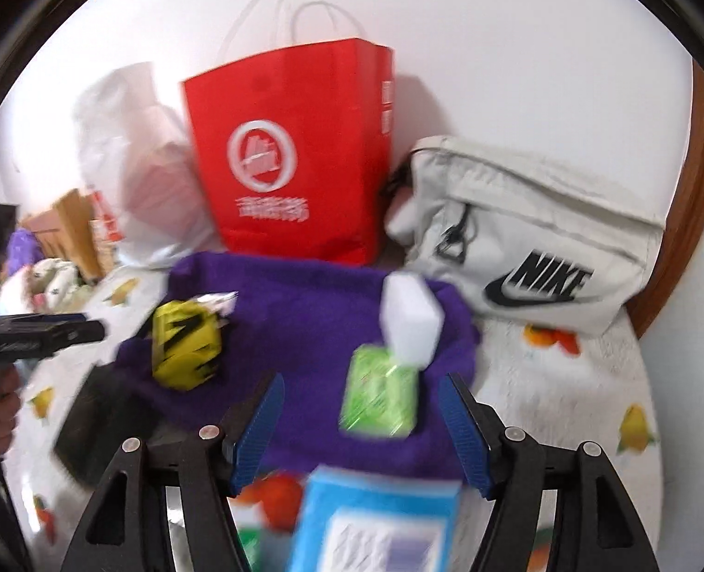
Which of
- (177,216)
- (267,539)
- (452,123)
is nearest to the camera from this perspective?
(267,539)

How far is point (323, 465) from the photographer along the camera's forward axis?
0.187 meters

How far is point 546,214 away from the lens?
222 millimetres

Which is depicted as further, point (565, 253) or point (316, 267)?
point (316, 267)

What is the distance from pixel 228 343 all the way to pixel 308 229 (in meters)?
0.156

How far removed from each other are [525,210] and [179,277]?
396 millimetres

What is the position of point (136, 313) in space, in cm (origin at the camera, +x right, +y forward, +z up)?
(-31.4, 32.6, -3.4)

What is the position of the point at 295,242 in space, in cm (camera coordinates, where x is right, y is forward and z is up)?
(-6.9, 34.2, 5.3)

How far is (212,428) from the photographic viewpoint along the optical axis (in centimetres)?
7.0

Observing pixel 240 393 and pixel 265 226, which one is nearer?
pixel 240 393

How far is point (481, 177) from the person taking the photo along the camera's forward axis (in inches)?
9.26

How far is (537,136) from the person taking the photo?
0.906 feet

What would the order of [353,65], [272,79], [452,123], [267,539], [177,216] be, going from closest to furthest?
[267,539] → [353,65] → [272,79] → [452,123] → [177,216]

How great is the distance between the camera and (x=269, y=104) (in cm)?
23.5

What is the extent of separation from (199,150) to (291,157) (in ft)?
0.461

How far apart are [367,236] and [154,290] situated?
329mm

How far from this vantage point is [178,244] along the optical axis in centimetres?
36.4

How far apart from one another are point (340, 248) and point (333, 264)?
0.023 m

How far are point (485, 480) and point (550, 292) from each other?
0.254 m

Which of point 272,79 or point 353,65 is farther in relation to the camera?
point 272,79

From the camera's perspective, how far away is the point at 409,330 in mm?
215

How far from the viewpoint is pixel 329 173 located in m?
0.270

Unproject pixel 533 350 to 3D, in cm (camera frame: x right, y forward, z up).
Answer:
(20.0, 26.2, -6.8)
